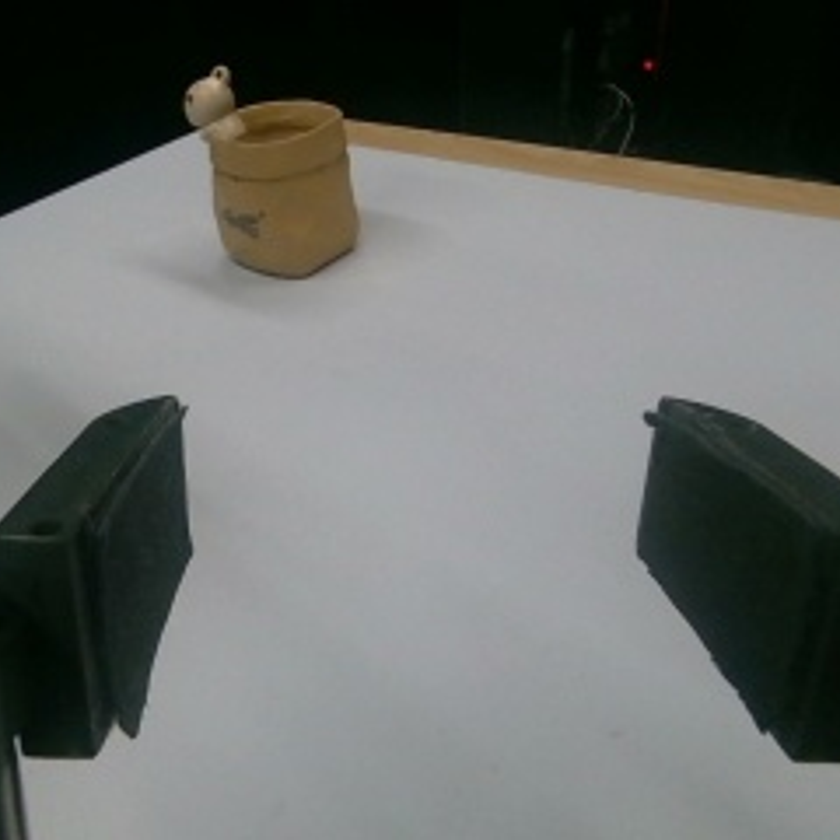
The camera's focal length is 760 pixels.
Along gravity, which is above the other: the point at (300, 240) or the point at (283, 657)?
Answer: The point at (300, 240)
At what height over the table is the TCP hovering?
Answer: 11.8 centimetres
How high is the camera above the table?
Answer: 19.2 centimetres
